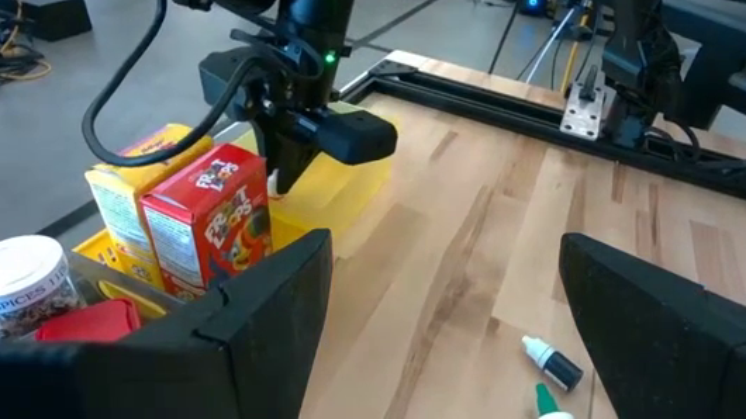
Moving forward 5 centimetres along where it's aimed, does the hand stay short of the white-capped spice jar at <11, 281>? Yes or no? yes
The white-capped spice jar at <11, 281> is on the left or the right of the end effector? left
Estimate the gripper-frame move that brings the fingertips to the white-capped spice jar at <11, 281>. 20.9 centimetres left, then 7.5 centimetres down, then 9.7 centimetres forward
